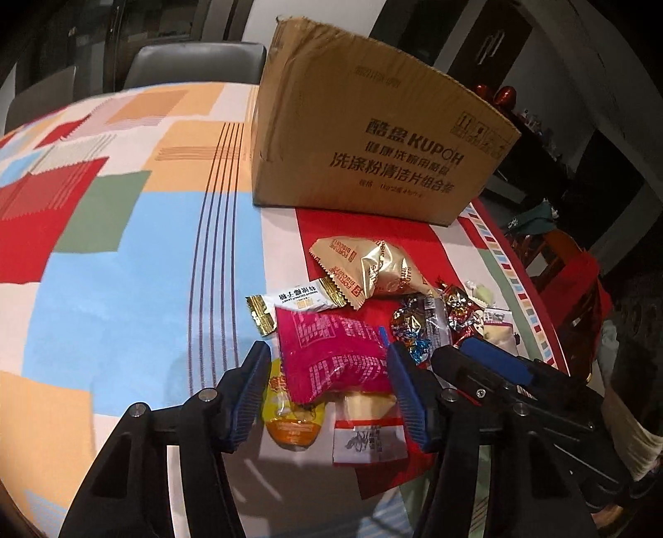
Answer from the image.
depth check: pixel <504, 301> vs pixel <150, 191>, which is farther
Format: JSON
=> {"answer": "pixel <504, 301>"}
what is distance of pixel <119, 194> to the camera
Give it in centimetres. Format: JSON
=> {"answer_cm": 16.2}
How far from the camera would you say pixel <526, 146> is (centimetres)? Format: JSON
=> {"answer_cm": 207.9}
